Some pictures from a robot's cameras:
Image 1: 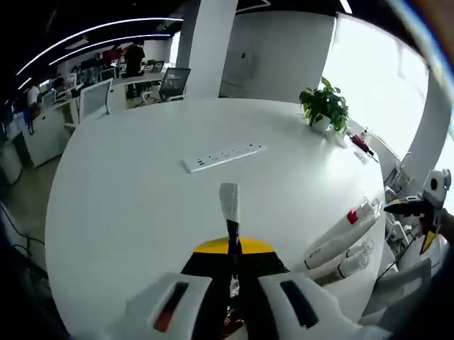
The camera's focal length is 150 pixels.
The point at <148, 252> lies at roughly 196 millimeters from the camera.
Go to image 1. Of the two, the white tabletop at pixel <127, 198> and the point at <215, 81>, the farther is the point at <215, 81>.
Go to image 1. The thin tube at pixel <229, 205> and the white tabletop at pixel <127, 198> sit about 272 millimeters from each other.
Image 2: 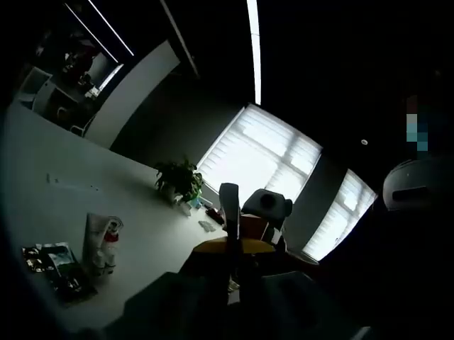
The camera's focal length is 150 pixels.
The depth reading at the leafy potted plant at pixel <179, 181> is 1027 millimeters.
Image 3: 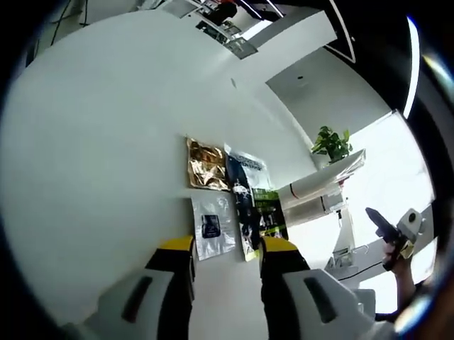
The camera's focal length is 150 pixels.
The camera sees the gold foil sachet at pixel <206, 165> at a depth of 173 millimeters.
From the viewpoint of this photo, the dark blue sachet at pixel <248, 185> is 212 millimeters away.
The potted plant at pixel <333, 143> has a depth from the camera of 856 millimeters.
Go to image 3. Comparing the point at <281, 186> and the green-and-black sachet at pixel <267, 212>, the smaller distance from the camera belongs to the green-and-black sachet at pixel <267, 212>.
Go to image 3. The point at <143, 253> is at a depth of 87 millimeters.
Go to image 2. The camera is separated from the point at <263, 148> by 2658 millimeters.
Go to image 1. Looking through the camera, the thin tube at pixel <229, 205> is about 103 millimeters away.
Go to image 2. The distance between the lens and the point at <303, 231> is 2201 millimeters.
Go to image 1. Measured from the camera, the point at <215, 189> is 332 millimeters away.
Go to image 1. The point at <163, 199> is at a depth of 285 millimeters.
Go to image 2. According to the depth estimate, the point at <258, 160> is 2625 millimeters from the camera.
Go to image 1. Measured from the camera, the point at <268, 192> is 352 millimeters away.
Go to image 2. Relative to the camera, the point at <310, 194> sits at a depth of 2323 millimeters.
